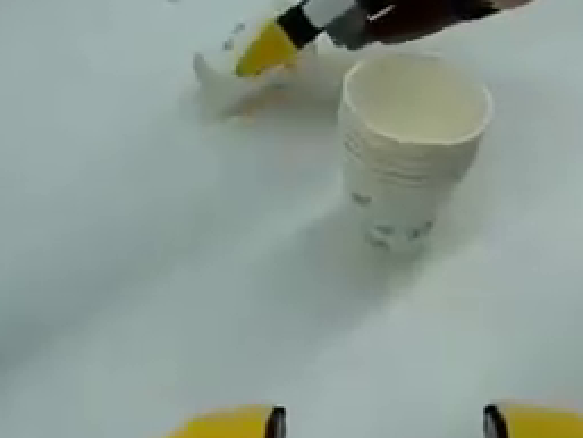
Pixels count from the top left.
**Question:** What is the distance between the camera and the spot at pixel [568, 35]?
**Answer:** It's 18.6 in away.

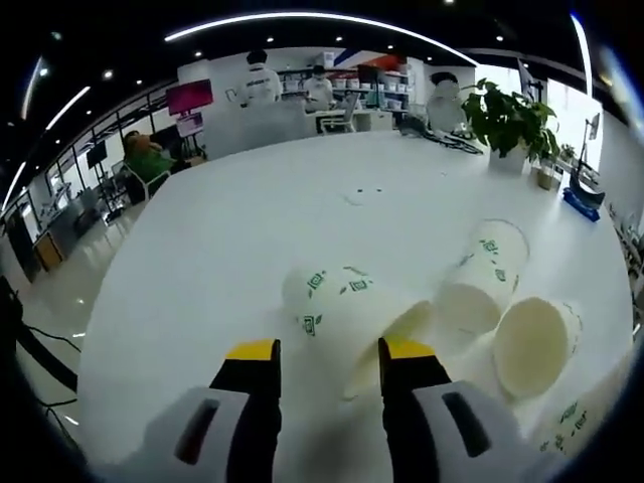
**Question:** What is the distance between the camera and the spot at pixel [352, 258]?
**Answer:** It's 8.7 in away.

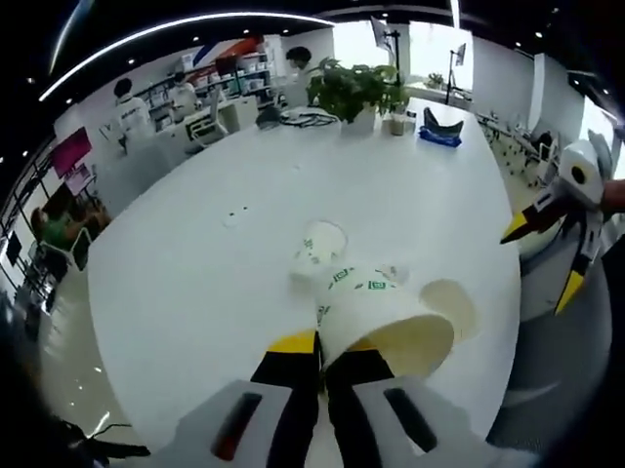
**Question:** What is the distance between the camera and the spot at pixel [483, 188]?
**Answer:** It's 17.2 in away.

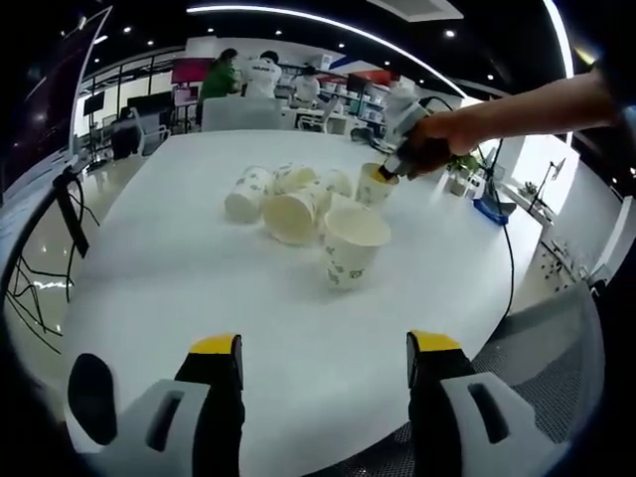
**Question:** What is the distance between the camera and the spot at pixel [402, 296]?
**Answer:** It's 10.4 in away.

